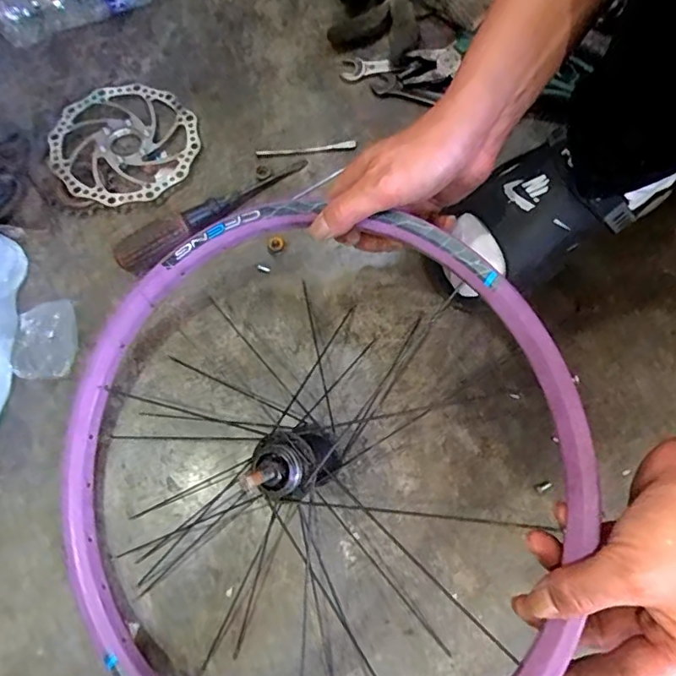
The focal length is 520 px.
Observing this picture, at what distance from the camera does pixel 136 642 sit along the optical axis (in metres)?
0.429

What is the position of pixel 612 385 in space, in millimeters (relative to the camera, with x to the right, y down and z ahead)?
(254, 44, 483)

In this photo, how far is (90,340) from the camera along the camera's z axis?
511 millimetres

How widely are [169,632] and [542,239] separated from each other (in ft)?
1.519

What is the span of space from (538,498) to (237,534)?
26.7 cm

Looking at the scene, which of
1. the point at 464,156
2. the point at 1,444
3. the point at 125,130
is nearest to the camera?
the point at 464,156

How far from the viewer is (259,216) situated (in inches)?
16.32

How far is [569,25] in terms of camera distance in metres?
0.328

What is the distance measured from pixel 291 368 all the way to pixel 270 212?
15.6cm

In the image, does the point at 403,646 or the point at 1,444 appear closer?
the point at 403,646

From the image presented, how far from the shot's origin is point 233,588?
449 mm

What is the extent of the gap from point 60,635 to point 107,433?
0.170 metres

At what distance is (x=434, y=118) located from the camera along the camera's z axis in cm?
34.5

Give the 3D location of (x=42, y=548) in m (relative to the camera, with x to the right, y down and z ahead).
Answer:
(-0.258, 0.184, 0.457)

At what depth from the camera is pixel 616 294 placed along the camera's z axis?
50.4 cm

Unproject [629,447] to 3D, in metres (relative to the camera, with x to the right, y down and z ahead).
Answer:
(0.261, 0.098, 0.468)

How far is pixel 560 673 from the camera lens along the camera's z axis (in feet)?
0.960

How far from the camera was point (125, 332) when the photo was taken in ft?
1.497

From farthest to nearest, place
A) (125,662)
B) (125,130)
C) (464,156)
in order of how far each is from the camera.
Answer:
(125,130), (125,662), (464,156)

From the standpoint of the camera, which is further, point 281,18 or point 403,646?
point 281,18

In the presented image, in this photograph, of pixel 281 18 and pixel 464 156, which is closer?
pixel 464 156

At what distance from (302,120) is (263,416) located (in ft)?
1.053

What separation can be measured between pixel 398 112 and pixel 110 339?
1.223 feet
